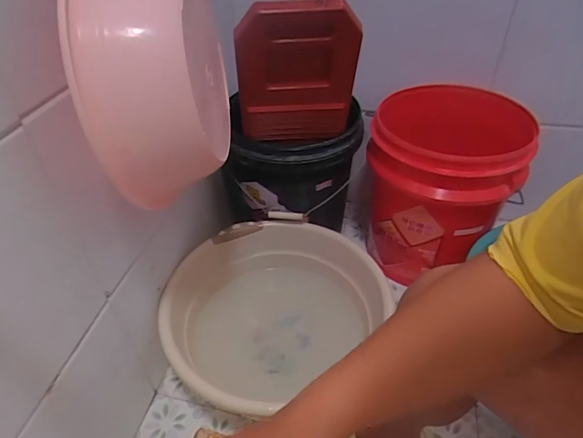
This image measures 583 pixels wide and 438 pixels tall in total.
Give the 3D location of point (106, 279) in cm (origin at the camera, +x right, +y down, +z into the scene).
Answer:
(-28.5, 9.2, 63.1)

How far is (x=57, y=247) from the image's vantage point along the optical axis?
0.552 metres

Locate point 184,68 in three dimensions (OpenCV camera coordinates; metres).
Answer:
(-0.115, -0.161, 0.444)

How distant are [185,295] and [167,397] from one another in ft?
0.662

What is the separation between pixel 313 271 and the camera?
3.114ft

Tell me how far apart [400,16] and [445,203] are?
1.523ft

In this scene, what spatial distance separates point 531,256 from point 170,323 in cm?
68.9

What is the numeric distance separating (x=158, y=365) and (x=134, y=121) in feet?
1.832

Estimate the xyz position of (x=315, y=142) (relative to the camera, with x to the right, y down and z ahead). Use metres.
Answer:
(0.047, -0.150, 0.833)

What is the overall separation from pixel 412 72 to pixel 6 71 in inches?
40.11

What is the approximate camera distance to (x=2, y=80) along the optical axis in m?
0.404

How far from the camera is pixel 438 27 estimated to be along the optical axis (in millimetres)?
1052

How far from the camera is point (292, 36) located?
647 millimetres

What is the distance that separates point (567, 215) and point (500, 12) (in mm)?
956

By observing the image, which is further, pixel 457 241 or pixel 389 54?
pixel 389 54

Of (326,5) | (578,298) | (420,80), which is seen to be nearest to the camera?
(578,298)

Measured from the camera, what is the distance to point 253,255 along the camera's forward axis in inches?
37.49

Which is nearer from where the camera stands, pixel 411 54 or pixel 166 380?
pixel 166 380

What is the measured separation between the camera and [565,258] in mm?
282

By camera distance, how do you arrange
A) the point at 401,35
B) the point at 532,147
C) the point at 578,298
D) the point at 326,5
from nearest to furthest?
1. the point at 578,298
2. the point at 326,5
3. the point at 532,147
4. the point at 401,35

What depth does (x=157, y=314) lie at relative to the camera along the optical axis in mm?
796

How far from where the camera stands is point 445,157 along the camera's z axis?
0.762 meters

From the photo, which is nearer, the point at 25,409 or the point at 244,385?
the point at 25,409
